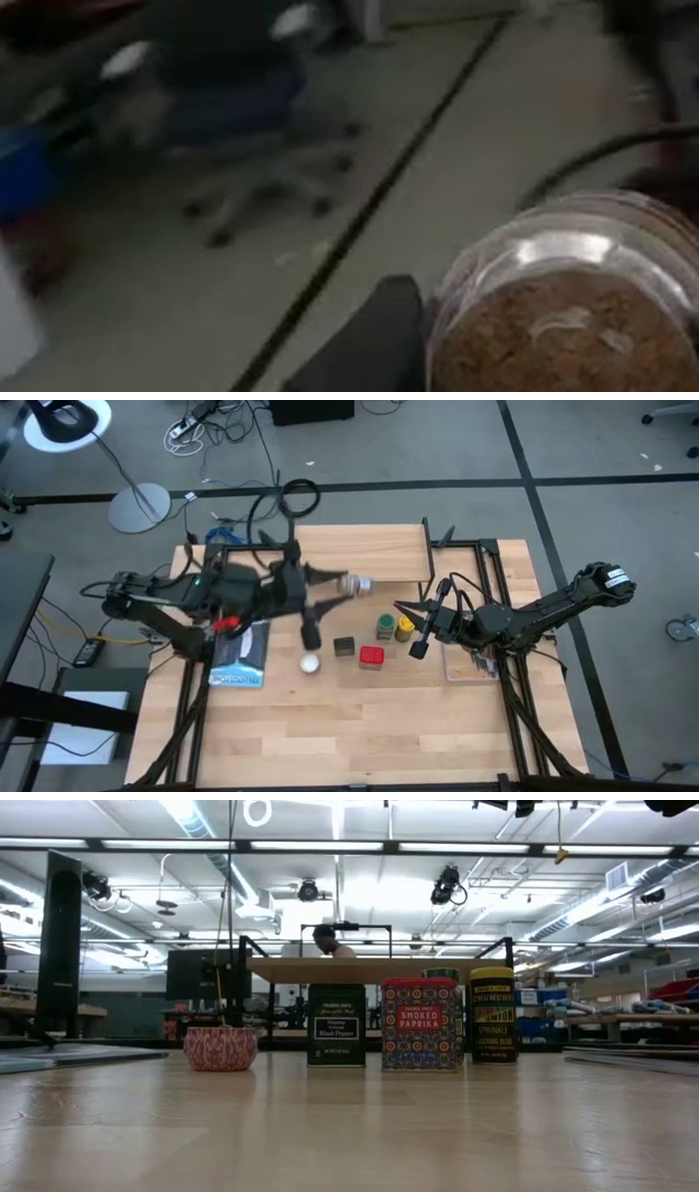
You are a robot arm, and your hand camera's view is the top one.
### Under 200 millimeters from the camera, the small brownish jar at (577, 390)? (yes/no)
Yes

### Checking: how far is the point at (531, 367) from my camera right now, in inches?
3.4

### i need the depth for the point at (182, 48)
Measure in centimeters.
337.5

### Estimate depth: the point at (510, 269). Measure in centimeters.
8.8

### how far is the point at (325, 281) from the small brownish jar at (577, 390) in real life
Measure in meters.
2.710

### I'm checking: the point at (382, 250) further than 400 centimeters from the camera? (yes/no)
No

